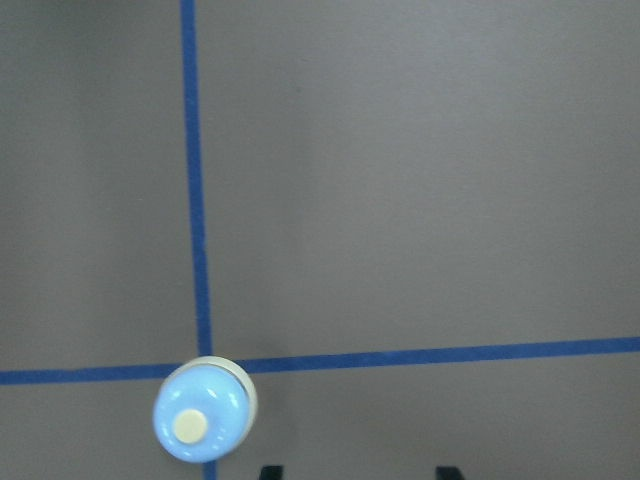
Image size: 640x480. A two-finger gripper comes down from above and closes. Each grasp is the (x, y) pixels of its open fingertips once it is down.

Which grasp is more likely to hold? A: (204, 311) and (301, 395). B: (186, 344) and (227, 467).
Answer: B

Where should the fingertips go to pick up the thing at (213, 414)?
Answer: [[160, 363], [256, 448]]

